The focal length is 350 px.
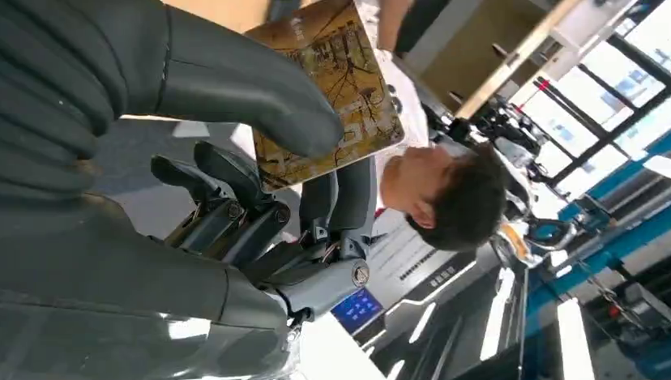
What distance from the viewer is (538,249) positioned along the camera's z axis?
6.522ft

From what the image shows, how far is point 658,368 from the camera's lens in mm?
1683

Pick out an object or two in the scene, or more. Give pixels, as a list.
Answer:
- card (344, 85)

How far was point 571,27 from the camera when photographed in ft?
7.99

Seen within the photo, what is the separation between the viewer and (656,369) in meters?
1.69
